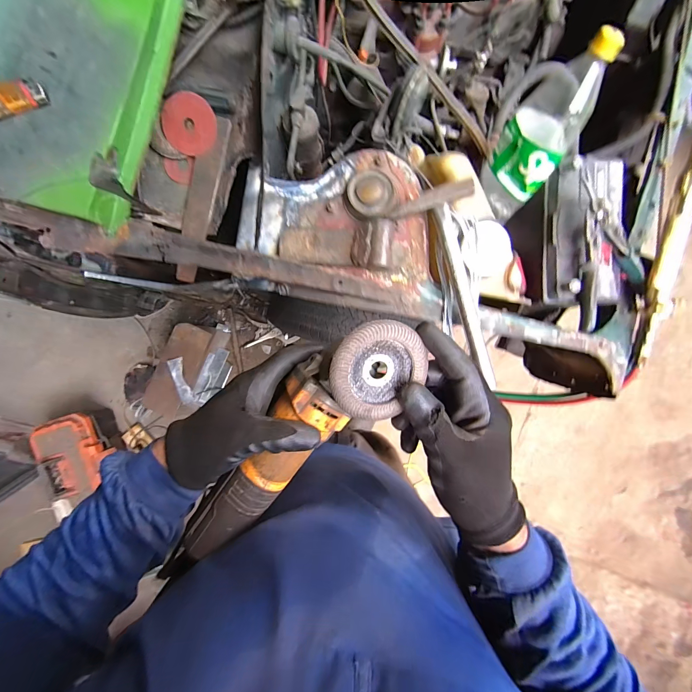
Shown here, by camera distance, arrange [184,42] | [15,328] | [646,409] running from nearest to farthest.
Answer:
1. [184,42]
2. [15,328]
3. [646,409]

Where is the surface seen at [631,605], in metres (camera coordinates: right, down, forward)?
(1.479, 1.348, 1.651)

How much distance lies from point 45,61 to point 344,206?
13.92 inches

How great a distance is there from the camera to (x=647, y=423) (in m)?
1.509

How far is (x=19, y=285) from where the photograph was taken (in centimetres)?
50.0

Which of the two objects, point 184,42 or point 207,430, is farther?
point 184,42

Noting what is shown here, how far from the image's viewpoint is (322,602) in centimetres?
22.7

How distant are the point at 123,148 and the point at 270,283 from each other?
22.7cm

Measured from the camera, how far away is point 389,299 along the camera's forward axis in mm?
450

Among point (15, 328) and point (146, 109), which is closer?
point (146, 109)

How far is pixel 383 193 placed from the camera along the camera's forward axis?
0.436 metres

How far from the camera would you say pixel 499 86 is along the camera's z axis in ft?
2.194

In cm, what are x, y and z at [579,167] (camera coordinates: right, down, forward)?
(35.9, -27.5, 49.1)

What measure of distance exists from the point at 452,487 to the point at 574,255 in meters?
0.469

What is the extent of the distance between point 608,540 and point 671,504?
425mm

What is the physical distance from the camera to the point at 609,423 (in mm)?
1507

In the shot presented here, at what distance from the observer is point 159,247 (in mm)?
408

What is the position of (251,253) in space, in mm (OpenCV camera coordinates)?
(-124, -121, 419)

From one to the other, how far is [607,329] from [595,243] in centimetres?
14.3

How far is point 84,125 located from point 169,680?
0.500 metres

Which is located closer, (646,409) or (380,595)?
(380,595)

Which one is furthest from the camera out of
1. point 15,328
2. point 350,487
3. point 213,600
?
point 15,328

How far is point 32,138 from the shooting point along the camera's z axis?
0.347 m
